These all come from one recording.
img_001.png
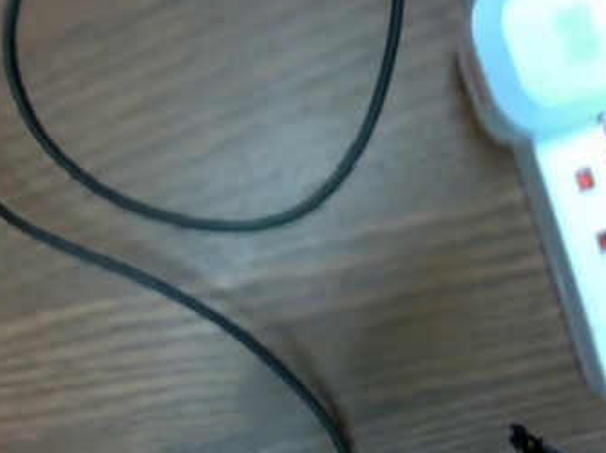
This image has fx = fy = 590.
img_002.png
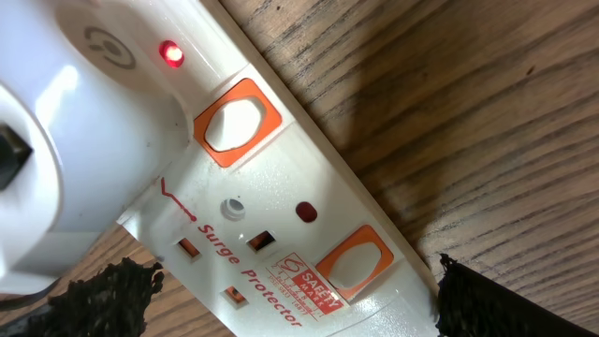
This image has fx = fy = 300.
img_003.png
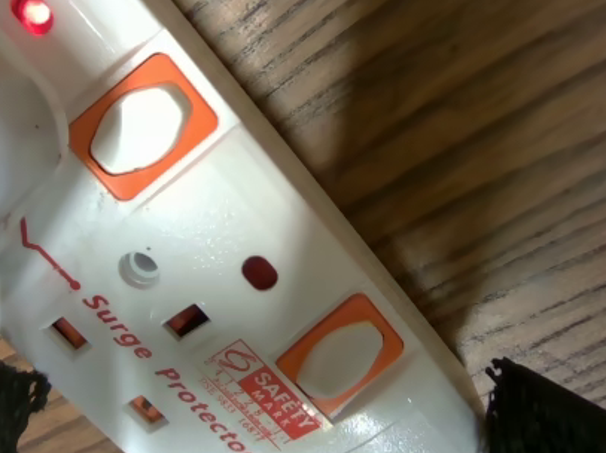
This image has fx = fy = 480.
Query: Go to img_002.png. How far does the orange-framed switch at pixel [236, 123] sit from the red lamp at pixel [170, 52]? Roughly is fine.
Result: 23 millimetres.
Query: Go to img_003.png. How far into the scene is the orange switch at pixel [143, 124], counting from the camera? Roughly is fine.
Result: 75 millimetres.
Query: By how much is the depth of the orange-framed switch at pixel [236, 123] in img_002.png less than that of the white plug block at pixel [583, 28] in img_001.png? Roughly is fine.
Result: 102 millimetres.
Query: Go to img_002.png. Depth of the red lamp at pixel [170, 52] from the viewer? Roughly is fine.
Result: 75 millimetres.
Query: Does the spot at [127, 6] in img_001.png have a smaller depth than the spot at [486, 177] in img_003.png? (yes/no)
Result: No.
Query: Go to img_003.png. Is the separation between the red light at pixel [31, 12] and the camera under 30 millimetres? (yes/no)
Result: No.
